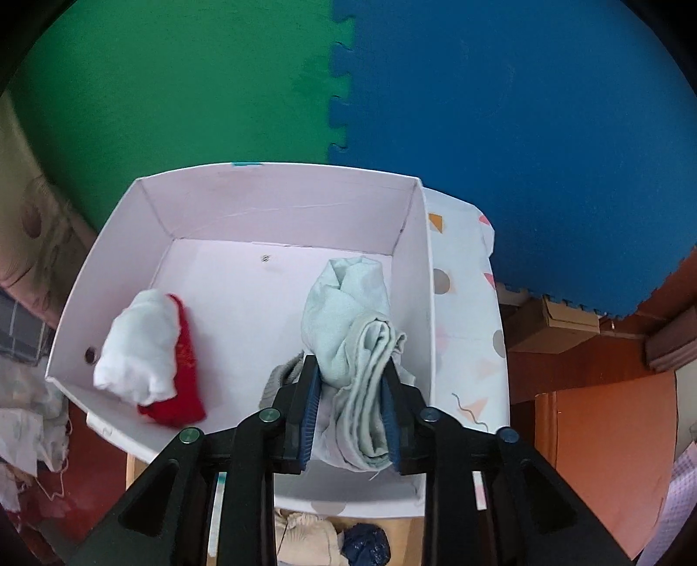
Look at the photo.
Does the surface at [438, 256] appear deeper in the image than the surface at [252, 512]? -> Yes
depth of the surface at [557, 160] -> Depth: 26.5 cm.
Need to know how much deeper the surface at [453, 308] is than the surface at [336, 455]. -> That's about 17.9 cm.
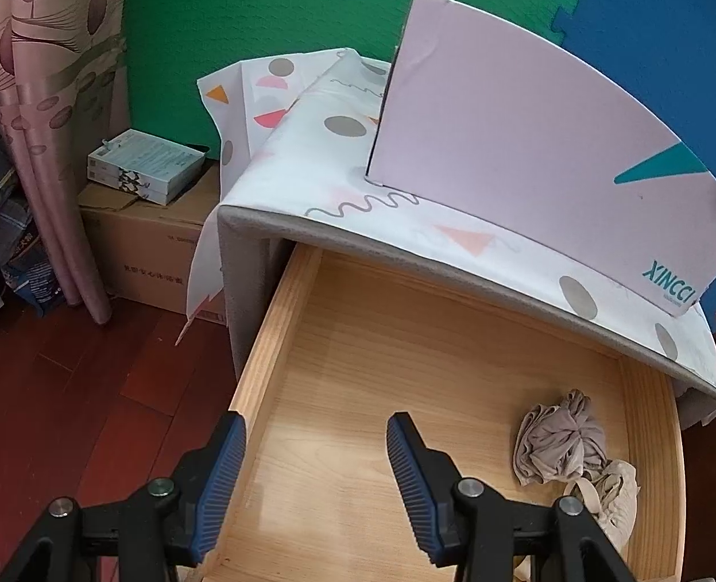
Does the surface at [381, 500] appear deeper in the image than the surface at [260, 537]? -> Yes
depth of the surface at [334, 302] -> Depth: 31.4 cm.
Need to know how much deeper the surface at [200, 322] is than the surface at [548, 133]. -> That's about 46.6 cm.
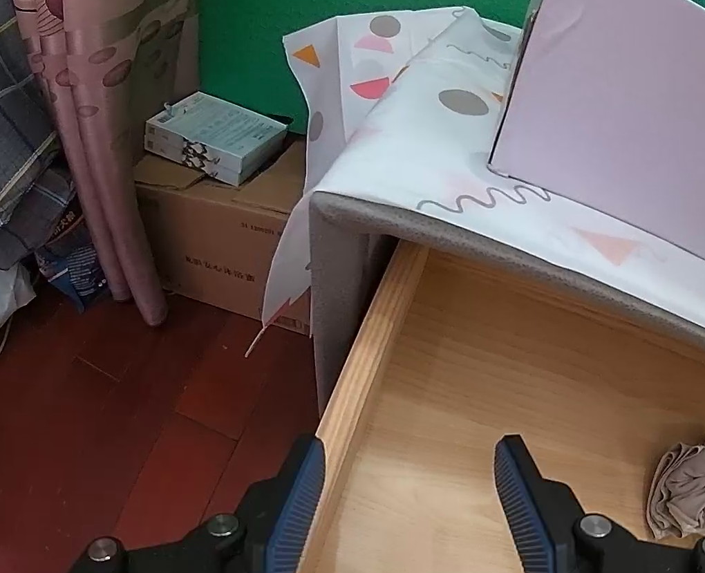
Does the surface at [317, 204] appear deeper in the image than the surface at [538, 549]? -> Yes
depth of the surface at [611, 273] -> Depth: 15.4 cm.
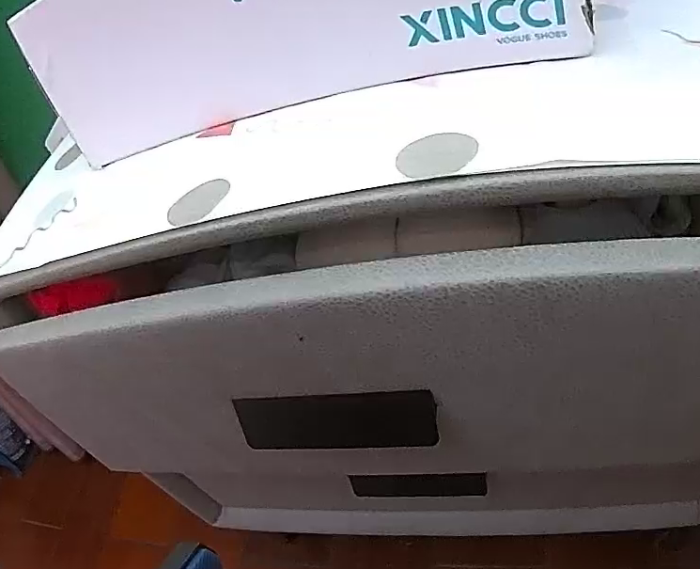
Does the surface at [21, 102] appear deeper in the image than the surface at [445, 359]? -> Yes
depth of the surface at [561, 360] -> Depth: 22.4 cm.
